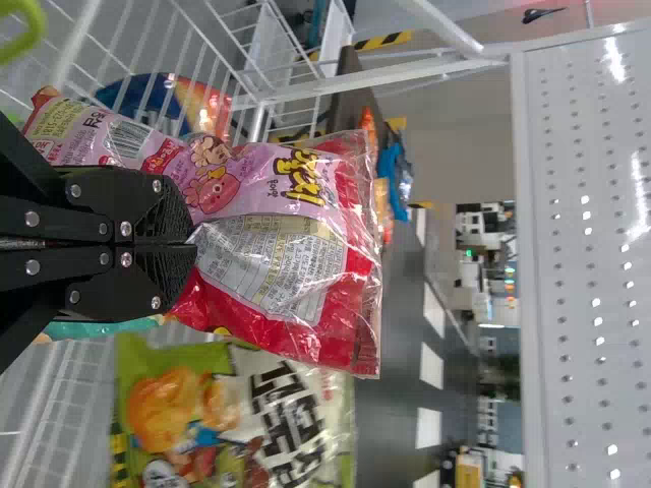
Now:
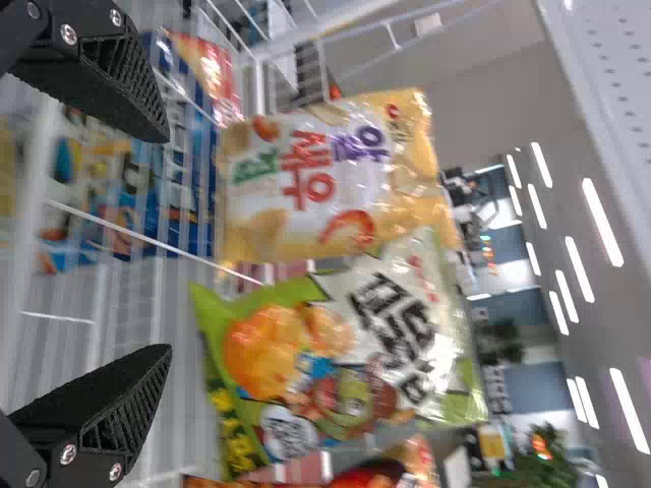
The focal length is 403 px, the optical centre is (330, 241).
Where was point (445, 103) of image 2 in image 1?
[483, 139]
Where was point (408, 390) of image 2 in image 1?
[279, 476]
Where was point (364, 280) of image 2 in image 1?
[270, 364]
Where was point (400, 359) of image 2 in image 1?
[279, 447]
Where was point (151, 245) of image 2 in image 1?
hidden
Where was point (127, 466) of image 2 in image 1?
on the gripper
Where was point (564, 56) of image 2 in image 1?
[519, 188]
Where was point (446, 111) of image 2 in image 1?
[482, 147]
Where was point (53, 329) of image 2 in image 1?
hidden
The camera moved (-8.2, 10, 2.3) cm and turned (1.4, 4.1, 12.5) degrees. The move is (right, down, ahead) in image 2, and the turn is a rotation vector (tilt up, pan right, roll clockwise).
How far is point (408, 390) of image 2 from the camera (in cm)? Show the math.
Same point in image 1: (279, 476)
Lens distortion: small
With the camera's turn undone = (279, 476) rotated by (-1.4, -4.1, -12.5) degrees = (303, 500)
Disparity in y = 500 - 390 = 110 px
Pixels from centre = 500 - 241 = 259 px
Depth = (focal length * move down - pixels from centre * move ahead) / disparity = (403 * 10 - 259 * 2.3) / 110 = (4030 - 595.7) / 110 = 3434.3 / 110 = 31.2 cm
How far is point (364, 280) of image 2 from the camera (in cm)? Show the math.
Same point in image 1: (270, 364)
Lens distortion: small
With the camera's turn undone = (270, 364) rotated by (-1.4, -4.1, -12.5) degrees = (270, 390)
Disparity in y = 390 - 280 = 110 px
Pixels from centre = 390 - 241 = 149 px
Depth = (focal length * move down - pixels from centre * move ahead) / disparity = (403 * 10 - 149 * 2.3) / 110 = (4030 - 342.7) / 110 = 3687.3 / 110 = 33.5 cm
